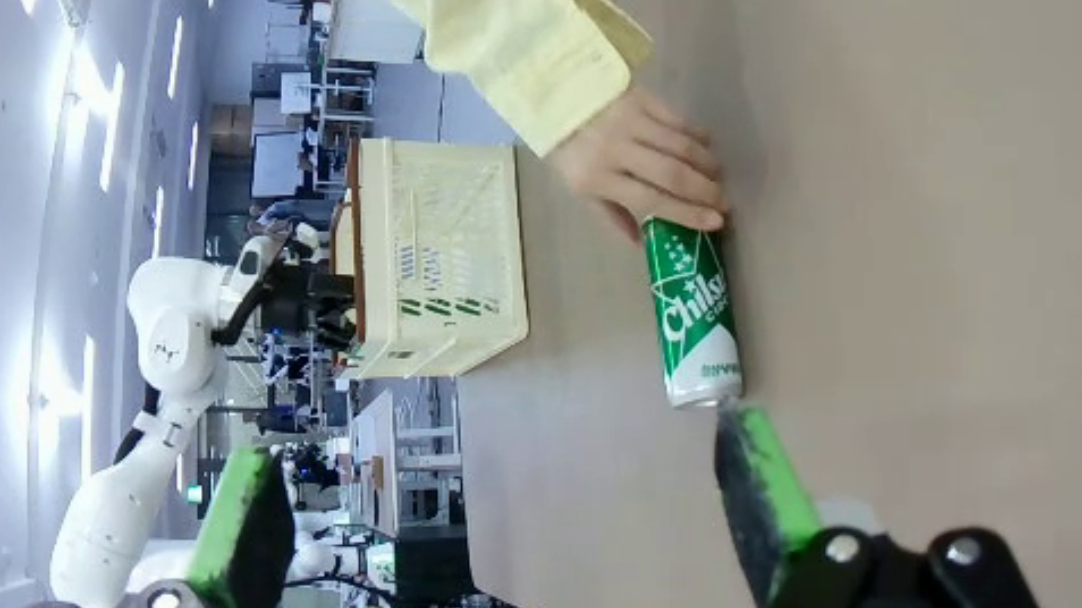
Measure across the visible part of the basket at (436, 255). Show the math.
True span ≈ 19.6 cm
Edges: (361, 258), (522, 258)
Span in pixels = 522 − 361 = 161 px
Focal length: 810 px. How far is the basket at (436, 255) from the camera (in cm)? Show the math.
Depth = focal length × true span / span in pixels = 810 × 19.6 / 161 = 98.6 cm
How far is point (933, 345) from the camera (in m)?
0.36
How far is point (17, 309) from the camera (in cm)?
354.5
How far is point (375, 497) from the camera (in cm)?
325.0
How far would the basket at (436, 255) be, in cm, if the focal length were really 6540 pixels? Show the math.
Depth = focal length × true span / span in pixels = 6540 × 19.6 / 161 = 796.2 cm
